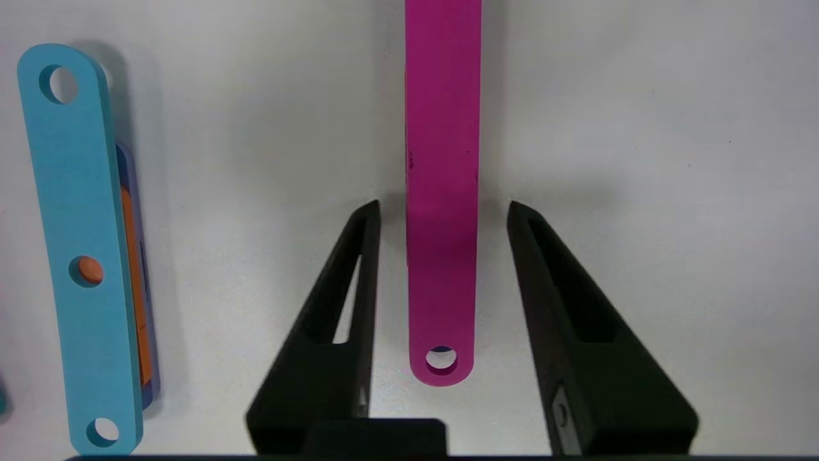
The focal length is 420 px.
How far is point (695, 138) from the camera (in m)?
0.120
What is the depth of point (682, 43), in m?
0.115
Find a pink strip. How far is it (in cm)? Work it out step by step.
Pixel: (441, 193)
Edge pixels: (406, 193), (478, 193)
Size in the image = 478 - 406 = 72 px
Real size: about 2.0 cm
Depth = focal length * real size / size in the image = 420 * 2.0 / 72 = 11.7 cm
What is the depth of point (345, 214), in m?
0.122
